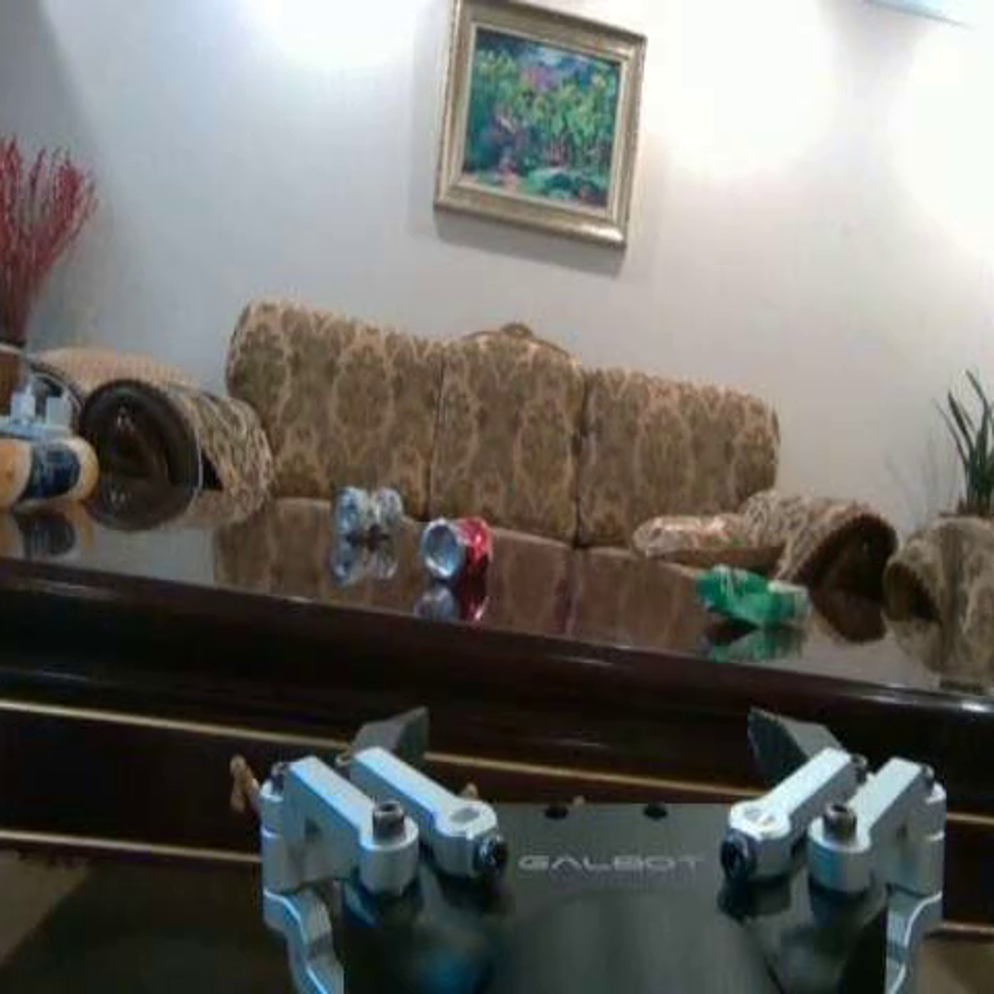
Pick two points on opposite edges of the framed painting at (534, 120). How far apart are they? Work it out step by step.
Physical size ≈ 78.3 cm
Edges: (445, 111), (637, 131)
Apparent size = √((637 − 445)² + (131 − 111)²) = 193 px
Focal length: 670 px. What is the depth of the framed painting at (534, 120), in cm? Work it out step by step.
Depth = focal length × physical size ÷ apparent size = 670 × 78.3 ÷ 193 = 271.8 cm
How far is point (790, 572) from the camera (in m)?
1.933
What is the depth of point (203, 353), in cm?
263.2
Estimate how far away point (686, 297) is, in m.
2.841
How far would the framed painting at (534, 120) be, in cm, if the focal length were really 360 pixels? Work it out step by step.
Depth = focal length × physical size ÷ apparent size = 360 × 78.3 ÷ 193 = 146.1 cm
